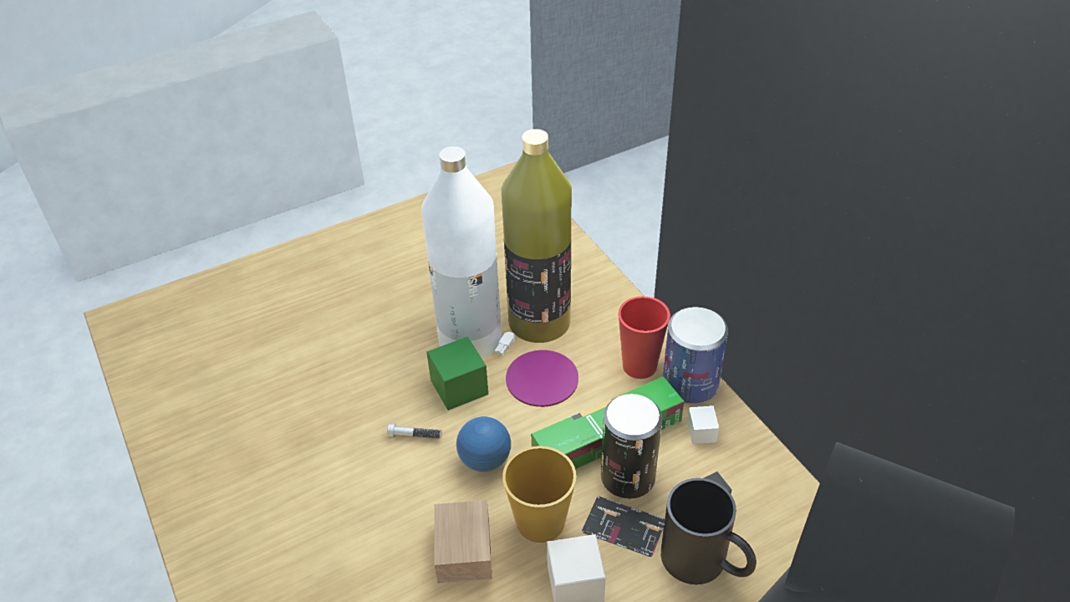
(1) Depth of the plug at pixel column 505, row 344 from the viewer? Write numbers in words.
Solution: One hundred thirty-two centimetres
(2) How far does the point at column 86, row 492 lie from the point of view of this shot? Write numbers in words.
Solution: Two hundred twenty-eight centimetres
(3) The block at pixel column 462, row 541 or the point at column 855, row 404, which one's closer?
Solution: The block at pixel column 462, row 541
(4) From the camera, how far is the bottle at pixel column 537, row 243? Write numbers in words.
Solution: One hundred twenty-one centimetres
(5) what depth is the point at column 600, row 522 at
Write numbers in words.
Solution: One hundred thirteen centimetres
